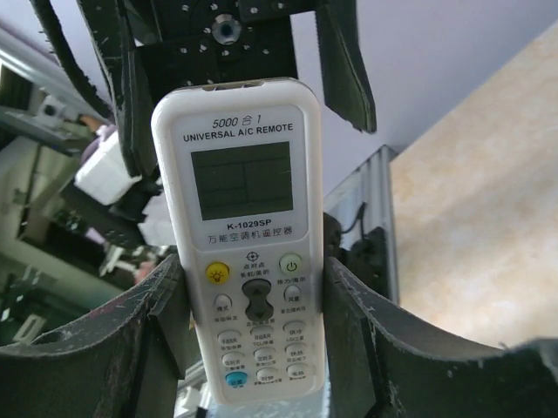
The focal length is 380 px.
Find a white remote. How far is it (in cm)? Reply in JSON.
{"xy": [235, 130], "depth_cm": 10.3}
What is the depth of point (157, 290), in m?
0.099
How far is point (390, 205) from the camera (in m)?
0.594
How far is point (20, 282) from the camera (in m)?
4.159
